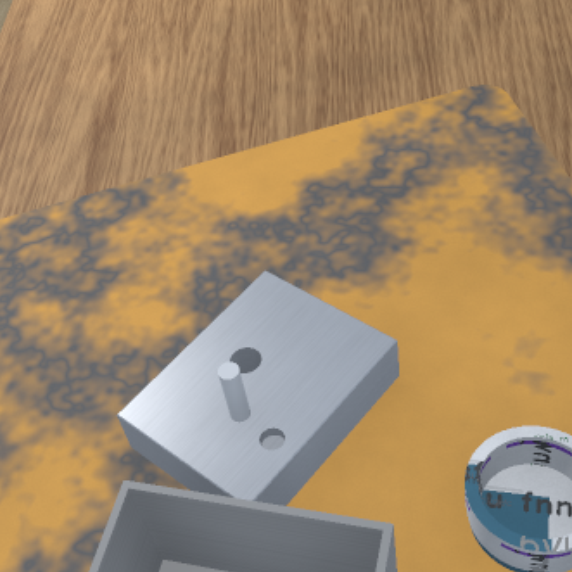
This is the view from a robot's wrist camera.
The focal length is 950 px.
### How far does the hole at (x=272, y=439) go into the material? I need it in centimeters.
0.5 centimetres

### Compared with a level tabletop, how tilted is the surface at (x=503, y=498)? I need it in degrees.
0°

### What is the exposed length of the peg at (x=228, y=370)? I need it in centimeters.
2.9 centimetres

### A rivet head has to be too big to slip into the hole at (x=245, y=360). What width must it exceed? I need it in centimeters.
1.4 centimetres

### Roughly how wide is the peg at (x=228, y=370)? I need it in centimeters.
0.8 centimetres

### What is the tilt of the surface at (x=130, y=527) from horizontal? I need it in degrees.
90°

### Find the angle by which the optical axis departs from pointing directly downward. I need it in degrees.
42°

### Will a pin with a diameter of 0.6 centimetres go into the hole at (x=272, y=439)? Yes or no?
Yes

